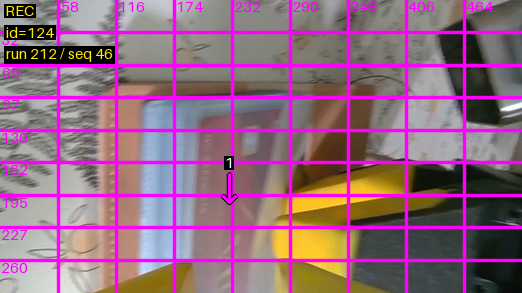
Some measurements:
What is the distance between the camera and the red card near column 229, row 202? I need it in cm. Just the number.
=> 13.3
